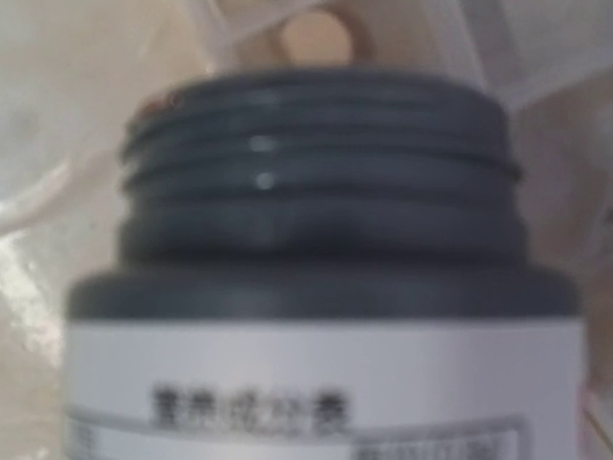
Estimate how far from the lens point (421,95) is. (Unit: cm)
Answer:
Seen from the camera, point (421,95) lies at a depth of 6.1 cm.
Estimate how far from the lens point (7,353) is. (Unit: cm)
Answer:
Seen from the camera, point (7,353) lies at a depth of 12.2 cm.
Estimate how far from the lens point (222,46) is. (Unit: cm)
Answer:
Seen from the camera, point (222,46) lies at a depth of 10.4 cm.
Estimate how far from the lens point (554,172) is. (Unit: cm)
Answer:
Seen from the camera, point (554,172) lies at a depth of 12.0 cm.
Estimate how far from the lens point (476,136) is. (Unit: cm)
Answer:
Seen from the camera, point (476,136) lies at a depth of 6.3 cm.
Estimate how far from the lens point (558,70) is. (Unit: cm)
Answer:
Seen from the camera, point (558,70) lies at a depth of 11.2 cm.
